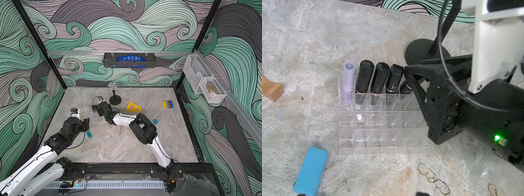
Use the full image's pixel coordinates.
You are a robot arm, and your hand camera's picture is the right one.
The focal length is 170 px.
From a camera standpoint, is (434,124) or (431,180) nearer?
(434,124)

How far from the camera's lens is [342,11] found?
0.446 m

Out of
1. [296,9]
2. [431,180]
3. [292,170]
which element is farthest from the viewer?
[296,9]

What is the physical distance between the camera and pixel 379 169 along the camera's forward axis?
27.3 cm

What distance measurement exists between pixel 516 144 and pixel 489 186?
0.195 m

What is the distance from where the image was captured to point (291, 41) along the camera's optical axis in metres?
0.349

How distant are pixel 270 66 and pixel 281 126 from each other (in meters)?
0.126

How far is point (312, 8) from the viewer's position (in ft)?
1.385

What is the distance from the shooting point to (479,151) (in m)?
0.350

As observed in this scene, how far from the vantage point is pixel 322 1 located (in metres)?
0.446

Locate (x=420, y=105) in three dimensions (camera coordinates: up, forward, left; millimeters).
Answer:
(-10, 232, -33)

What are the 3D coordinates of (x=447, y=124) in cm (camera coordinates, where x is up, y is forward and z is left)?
(-2.7, 19.9, -5.6)

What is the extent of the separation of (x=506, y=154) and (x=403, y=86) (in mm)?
143

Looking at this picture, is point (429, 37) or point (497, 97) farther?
point (429, 37)

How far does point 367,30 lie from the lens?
438mm

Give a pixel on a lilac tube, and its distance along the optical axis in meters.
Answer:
(348, 78), 0.240 meters

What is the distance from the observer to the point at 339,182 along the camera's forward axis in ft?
0.796

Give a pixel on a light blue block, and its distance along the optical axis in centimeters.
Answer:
(311, 172), 21.1 centimeters

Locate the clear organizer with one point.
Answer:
[379,131]

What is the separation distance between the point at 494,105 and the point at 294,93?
29.4 cm
